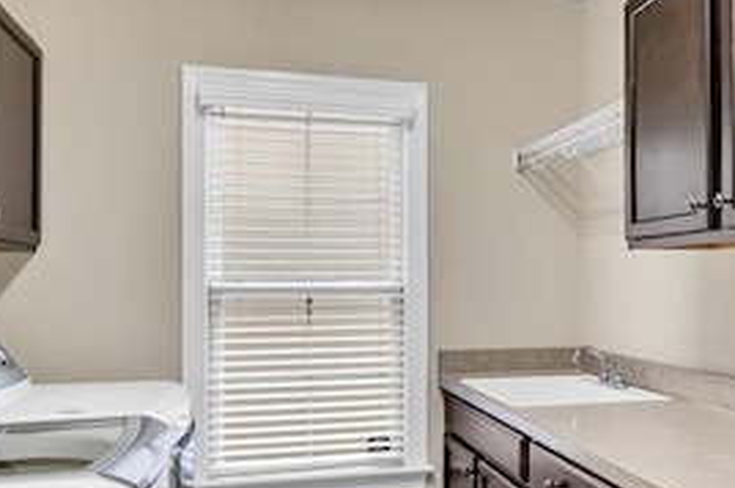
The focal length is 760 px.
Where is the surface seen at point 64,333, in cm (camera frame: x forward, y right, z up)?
(297, -109, -34)

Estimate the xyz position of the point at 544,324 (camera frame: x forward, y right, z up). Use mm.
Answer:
(3275, 795, -363)

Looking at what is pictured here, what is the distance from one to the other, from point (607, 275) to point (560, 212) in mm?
386

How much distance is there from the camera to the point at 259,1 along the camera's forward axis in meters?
3.18

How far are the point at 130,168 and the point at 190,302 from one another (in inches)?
21.8

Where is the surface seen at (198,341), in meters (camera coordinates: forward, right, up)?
(3.03, -0.63, -0.39)

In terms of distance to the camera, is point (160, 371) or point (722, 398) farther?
point (160, 371)

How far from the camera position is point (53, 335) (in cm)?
296

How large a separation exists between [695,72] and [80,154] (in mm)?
2208

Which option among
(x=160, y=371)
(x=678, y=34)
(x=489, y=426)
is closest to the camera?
(x=678, y=34)

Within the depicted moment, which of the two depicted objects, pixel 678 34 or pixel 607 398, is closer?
pixel 678 34

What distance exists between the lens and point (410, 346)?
3.15m

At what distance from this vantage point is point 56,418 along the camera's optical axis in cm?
215

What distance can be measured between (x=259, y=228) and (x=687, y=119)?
5.74 feet

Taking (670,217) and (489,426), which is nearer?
(670,217)

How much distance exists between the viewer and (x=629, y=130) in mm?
2266

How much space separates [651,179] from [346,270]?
1.41m

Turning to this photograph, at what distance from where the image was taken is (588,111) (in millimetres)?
3341

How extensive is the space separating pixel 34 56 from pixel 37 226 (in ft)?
1.98

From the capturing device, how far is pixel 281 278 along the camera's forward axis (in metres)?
3.13

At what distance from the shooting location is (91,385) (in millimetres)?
2852

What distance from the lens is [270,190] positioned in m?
3.14

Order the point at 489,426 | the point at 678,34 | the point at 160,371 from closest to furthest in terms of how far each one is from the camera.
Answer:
1. the point at 678,34
2. the point at 489,426
3. the point at 160,371
